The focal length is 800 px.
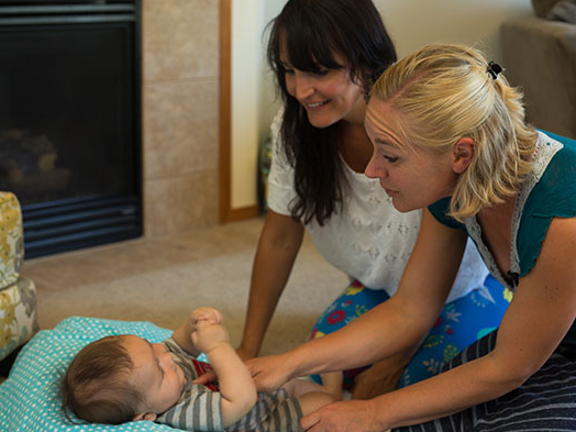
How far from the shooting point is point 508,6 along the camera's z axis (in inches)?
144

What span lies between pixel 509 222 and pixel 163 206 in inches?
78.2

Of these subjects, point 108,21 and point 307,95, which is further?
point 108,21

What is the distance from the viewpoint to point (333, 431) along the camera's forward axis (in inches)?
51.5

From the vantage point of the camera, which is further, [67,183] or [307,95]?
[67,183]

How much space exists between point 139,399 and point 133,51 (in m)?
1.78

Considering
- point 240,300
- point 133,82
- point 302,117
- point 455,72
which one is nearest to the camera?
point 455,72

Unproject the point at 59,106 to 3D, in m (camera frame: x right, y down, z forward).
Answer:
(-0.80, -0.38, 2.80)

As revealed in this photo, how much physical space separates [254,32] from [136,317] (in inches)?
51.8

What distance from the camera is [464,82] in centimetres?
111

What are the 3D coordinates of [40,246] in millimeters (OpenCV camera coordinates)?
(-862, 107, 2778)

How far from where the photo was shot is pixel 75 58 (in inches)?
109

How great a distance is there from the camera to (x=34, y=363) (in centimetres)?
153

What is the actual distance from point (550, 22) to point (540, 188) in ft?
7.21

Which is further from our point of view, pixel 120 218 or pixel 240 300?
pixel 120 218

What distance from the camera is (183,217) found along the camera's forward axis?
3.11m

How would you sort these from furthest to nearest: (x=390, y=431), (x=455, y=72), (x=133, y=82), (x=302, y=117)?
(x=133, y=82) > (x=302, y=117) > (x=390, y=431) > (x=455, y=72)

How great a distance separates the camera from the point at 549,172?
1.16 meters

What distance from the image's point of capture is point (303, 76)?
1568 mm

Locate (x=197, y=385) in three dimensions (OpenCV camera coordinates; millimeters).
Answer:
(-162, 302, 1426)

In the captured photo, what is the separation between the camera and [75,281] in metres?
2.56

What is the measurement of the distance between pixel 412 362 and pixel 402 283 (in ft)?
1.08
